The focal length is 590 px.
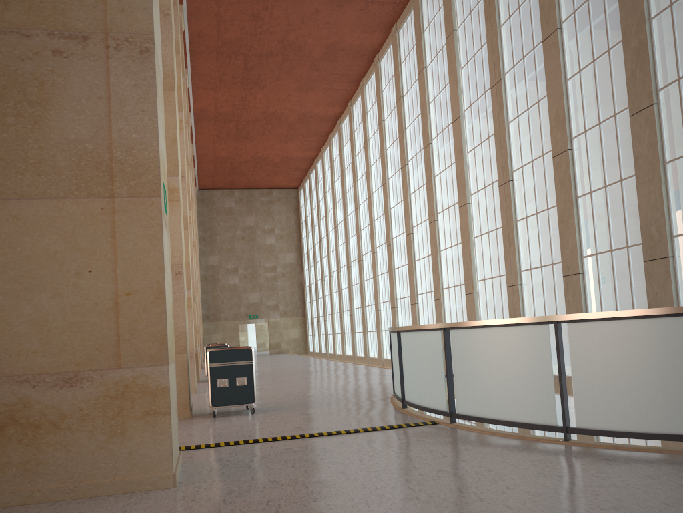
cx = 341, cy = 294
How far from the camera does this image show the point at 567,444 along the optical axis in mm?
8058

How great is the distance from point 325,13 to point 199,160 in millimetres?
25066

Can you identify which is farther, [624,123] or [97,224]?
[624,123]

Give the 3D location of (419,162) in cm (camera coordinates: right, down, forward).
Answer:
(372, -635, 2829)

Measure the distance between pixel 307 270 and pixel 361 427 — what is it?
50037 mm

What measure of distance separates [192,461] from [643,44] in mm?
13275

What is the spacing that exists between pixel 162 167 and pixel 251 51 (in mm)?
27288

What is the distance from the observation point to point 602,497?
5.58 meters

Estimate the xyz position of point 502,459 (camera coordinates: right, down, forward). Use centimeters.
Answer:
(203, 206, 743)

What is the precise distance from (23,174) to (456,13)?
2085 centimetres

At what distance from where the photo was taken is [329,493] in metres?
6.33

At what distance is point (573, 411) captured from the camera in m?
17.2

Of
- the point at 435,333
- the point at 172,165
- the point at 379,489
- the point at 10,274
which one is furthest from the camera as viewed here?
the point at 172,165

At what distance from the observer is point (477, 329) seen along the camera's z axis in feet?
31.3

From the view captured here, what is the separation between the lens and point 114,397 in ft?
22.9

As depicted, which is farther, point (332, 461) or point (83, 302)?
point (332, 461)

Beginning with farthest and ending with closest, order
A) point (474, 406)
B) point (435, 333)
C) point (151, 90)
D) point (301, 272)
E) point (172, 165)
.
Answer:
point (301, 272) > point (172, 165) > point (435, 333) > point (474, 406) > point (151, 90)

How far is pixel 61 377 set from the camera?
6.89 m

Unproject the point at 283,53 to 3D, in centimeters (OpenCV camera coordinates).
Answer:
(-319, -1338, 3266)

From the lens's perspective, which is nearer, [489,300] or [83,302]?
[83,302]

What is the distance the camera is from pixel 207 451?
9.20 meters

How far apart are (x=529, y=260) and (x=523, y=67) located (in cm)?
615

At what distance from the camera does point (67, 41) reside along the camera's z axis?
722cm
